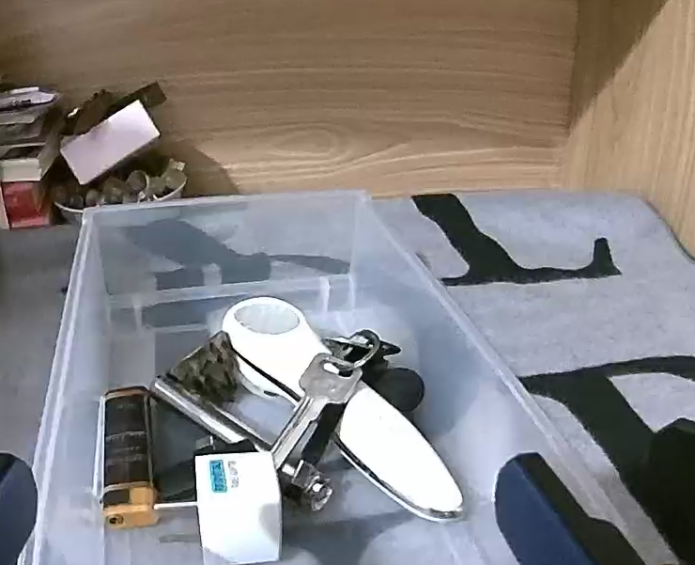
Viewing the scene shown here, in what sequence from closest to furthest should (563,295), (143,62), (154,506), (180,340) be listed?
(154,506), (180,340), (563,295), (143,62)

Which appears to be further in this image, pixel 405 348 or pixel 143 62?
pixel 143 62

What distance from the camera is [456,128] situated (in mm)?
552

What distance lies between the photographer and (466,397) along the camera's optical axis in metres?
0.219

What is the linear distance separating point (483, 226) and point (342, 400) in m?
0.278

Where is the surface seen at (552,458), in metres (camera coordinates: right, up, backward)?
(0.064, -0.053, -0.164)

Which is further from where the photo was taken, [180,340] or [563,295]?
[563,295]

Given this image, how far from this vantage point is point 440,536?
0.702 feet

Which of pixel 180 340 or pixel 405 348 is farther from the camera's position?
pixel 180 340

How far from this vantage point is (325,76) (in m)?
0.490

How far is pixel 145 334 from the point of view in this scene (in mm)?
315

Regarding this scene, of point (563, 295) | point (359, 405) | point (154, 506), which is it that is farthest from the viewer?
point (563, 295)

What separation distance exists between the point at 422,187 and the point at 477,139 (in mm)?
77

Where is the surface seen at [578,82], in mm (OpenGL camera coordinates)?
(248, 209, -550)

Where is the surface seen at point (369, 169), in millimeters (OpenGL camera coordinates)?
(22, 107, -544)

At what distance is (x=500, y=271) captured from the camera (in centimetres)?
41.4

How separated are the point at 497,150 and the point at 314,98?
0.668ft

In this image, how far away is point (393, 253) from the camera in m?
0.283

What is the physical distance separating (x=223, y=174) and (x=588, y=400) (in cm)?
35.8

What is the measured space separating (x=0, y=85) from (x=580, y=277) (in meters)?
0.474

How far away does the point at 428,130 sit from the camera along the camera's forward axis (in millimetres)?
544

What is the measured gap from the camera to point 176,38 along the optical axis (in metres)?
0.433

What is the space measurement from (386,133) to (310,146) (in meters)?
0.075
